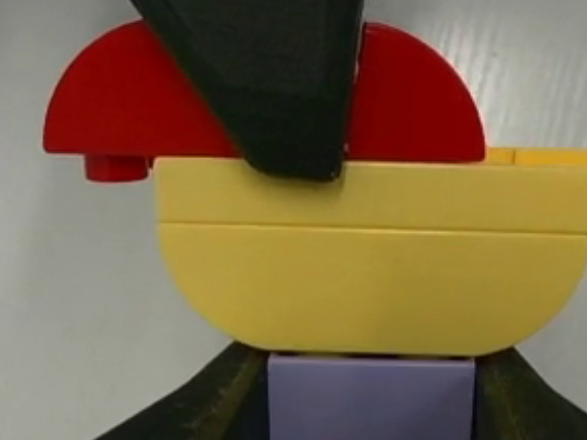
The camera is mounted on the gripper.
point (9, 117) observed depth:
268 millimeters
depth margin point (567, 82) over point (561, 428):
152 millimeters
depth of point (138, 424):
99 millimeters
camera range to point (375, 258):
113 millimeters
depth to point (322, 412):
121 millimeters
point (183, 254) camera distance:
118 millimeters
dist point (567, 82) to point (183, 254):
166 millimeters
